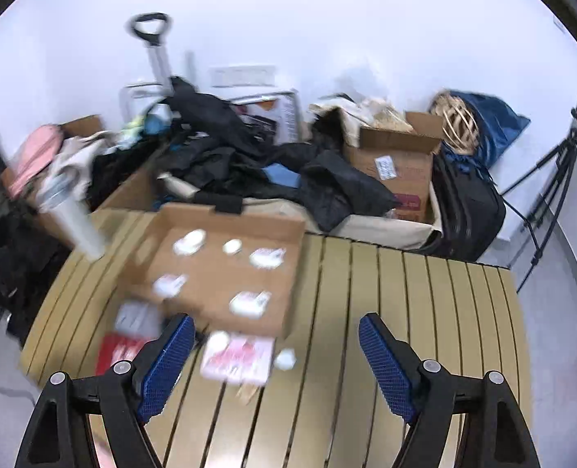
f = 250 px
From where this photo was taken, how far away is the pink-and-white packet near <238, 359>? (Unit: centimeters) 34.0
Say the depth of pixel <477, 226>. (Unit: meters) 0.591
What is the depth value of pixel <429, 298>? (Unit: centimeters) 42.6
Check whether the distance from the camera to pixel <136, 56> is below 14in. No.
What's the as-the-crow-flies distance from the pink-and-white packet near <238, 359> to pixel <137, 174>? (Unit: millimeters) 681
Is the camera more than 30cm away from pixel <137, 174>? Yes.
